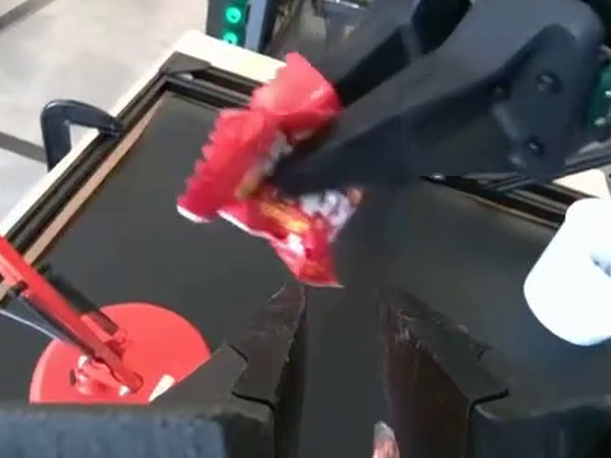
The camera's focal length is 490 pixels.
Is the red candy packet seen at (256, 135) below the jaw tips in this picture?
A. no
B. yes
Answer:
A
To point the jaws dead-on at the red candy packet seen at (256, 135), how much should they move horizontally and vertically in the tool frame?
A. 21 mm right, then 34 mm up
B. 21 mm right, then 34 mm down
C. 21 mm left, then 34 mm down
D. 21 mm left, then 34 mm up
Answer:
D
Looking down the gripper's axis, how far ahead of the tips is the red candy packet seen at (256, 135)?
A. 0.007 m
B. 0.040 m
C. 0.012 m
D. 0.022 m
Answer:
D
